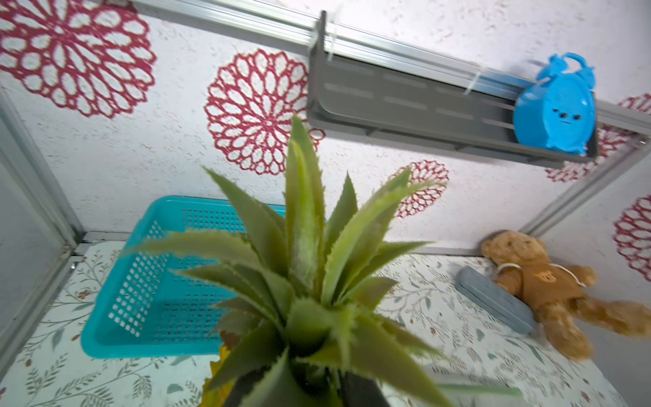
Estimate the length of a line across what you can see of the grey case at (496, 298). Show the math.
Actual size ≈ 6.5 cm
Edges: (488, 311), (503, 290)
Size in the image = √((503 - 488)² + (311 - 290)²) = 26 px
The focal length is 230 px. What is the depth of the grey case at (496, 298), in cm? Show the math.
Distance from the camera = focal length · actual size / size in the image = 230 · 6.5 / 26 = 57.5 cm
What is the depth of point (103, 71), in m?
0.309
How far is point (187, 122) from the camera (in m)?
0.369
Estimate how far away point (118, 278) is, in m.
0.328
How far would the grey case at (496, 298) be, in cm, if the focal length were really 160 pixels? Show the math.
Distance from the camera = focal length · actual size / size in the image = 160 · 6.5 / 26 = 40.0 cm
